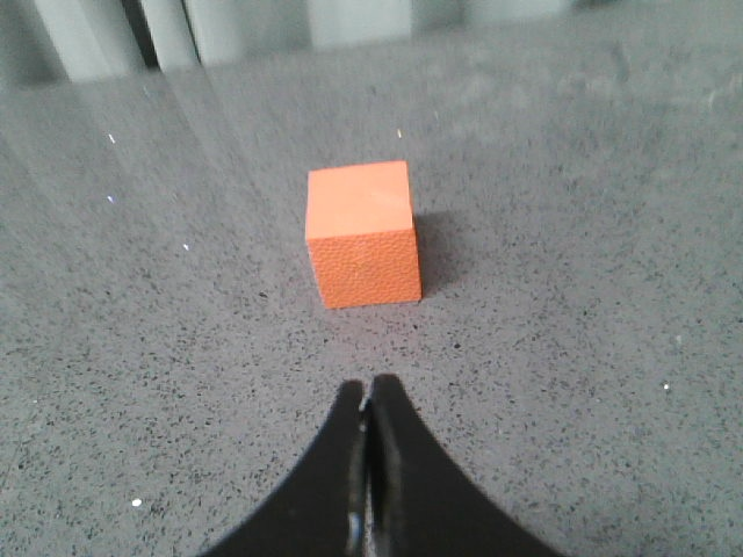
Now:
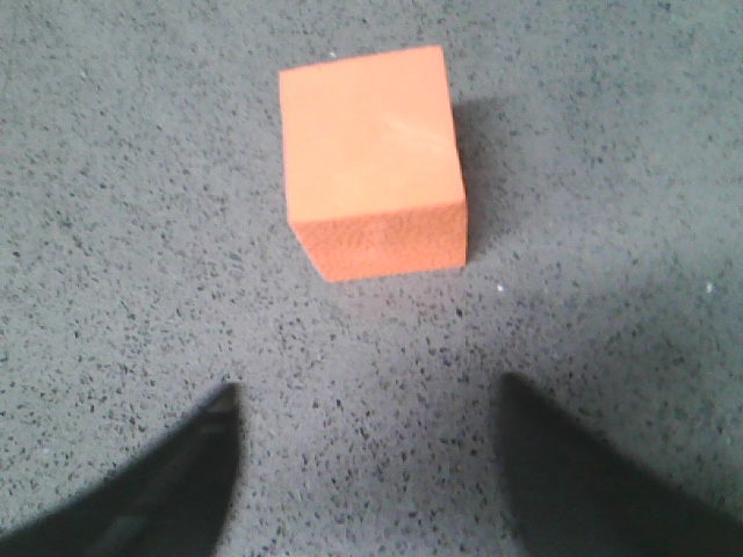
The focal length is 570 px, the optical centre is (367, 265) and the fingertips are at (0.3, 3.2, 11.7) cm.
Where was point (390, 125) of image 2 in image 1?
[371, 194]
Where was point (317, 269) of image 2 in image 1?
[319, 294]
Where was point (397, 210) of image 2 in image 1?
[372, 233]
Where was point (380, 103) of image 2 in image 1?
[367, 185]
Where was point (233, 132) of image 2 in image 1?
[272, 227]
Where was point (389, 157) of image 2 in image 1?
[370, 208]
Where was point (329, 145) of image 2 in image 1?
[334, 203]
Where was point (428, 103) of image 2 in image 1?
[396, 184]
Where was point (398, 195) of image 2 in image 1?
[373, 225]
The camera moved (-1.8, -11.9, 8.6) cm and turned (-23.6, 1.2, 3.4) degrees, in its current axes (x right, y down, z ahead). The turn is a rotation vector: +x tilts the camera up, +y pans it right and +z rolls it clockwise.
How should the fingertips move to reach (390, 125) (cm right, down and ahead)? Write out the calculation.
In image 1: (371, 194)
Lens distortion: small
Without the rotation = (371, 194) rotated by (23.6, -1.2, -3.4) degrees = (346, -73)
Parallax in y = -73 - 125 = -198 px
Pixels from centre = -73 - 265 = -338 px
Depth = (focal length × move down - pixels from centre × move ahead) / parallax = (570 × (-11.9) - (-338) × 8.6) / (-198) = (-6783 - (-2906.8)) / (-198) = -3876.2 / (-198) = 19.6 cm
Right of the camera = (x - centre x) × depth / focal length = (390 - 367) × 19.6 / 570 = 0.8 cm
Down from the camera = (y - centre y) × depth / focal length = (125 - 265) × 19.6 / 570 = -4.8 cm
From the fingertips = (right, down, depth) - fingertips = (0.8, -4.8, 19.6) - (0.3, 3.2, 11.7) = (0.5, -8.0, 7.9) cm
Would the fingertips close on that exact spot? no
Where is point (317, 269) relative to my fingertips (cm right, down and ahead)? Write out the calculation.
In image 1: (319, 294)
Lens distortion: small
Without the rotation = (319, 294) rotated by (23.6, -1.2, -3.4) degrees = (298, 53)
Parallax in y = 53 - 269 = -216 px
Pixels from centre = 53 - 265 = -212 px
Depth = (focal length × move down - pixels from centre × move ahead) / parallax = (570 × (-11.9) - (-212) × 8.6) / (-216) = (-6783 - (-1823.2)) / (-216) = -4959.8 / (-216) = 23.0 cm
Right of the camera = (x - centre x) × depth / focal length = (317 - 367) × 23.0 / 570 = -2.0 cm
Down from the camera = (y - centre y) × depth / focal length = (269 - 265) × 23.0 / 570 = 0.2 cm
From the fingertips = (right, down, depth) - fingertips = (-2.0, 0.2, 23.0) - (0.3, 3.2, 11.7) = (-2.3, -3.0, 11.3) cm
Would the fingertips close on that exact spot? no
